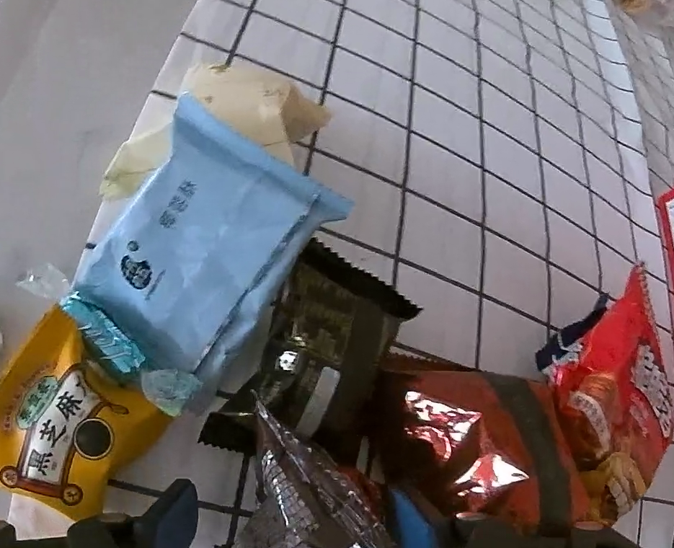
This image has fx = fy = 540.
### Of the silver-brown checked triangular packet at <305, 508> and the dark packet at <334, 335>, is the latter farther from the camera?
Yes

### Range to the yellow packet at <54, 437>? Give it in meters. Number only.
0.129

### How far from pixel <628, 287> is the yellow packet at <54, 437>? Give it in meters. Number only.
0.243

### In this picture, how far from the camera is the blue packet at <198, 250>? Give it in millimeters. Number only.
156

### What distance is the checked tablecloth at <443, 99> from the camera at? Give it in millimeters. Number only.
290

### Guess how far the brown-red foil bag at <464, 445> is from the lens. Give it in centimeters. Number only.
16.0

